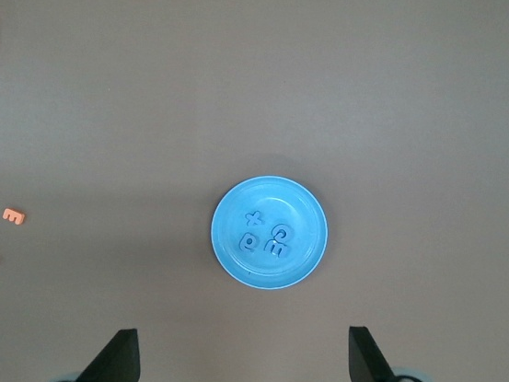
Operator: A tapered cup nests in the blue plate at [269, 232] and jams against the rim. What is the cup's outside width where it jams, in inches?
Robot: 7.3 inches
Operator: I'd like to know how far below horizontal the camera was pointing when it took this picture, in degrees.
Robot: 84 deg
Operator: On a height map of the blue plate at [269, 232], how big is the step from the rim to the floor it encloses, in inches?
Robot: 0.7 inches
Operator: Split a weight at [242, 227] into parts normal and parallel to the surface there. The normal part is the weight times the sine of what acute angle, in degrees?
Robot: 87 deg
